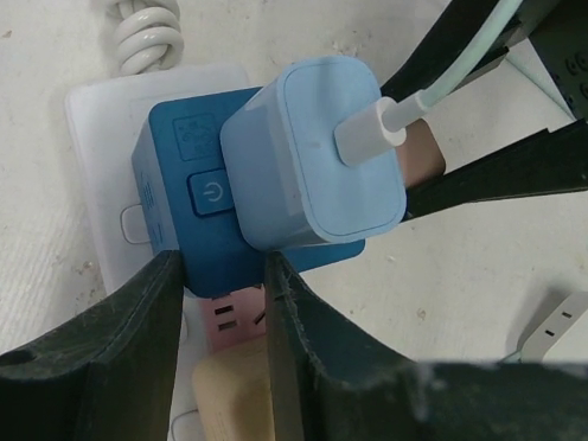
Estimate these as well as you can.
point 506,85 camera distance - 30.5 centimeters.
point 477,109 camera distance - 29.6 centimeters.
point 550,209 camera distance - 30.7 centimeters.
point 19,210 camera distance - 20.8 centimeters.
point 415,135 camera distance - 19.2 centimeters.
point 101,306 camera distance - 9.6 centimeters.
